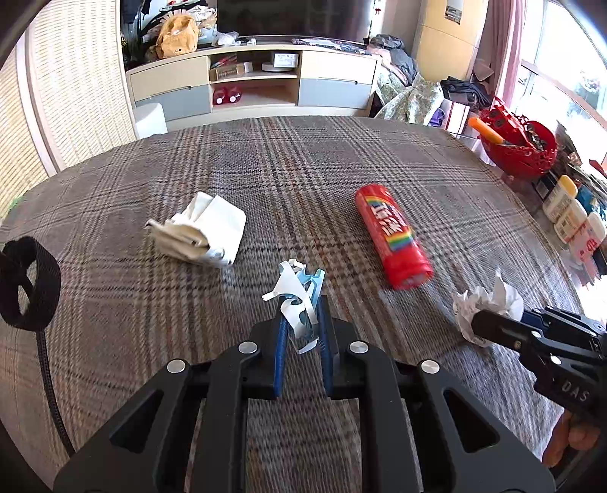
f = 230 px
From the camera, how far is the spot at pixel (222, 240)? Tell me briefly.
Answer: Somewhere near 143 mm.
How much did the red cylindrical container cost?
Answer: The photo doesn't show what it cost, so I can't tell.
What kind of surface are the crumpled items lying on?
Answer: They are on a surface covered with grey-brown plaid fabric.
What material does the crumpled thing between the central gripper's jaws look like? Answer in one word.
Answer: Paper
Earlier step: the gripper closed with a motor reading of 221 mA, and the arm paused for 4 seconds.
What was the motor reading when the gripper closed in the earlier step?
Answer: 221 mA
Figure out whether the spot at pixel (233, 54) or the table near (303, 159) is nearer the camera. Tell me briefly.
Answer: Looks like the table near (303, 159).
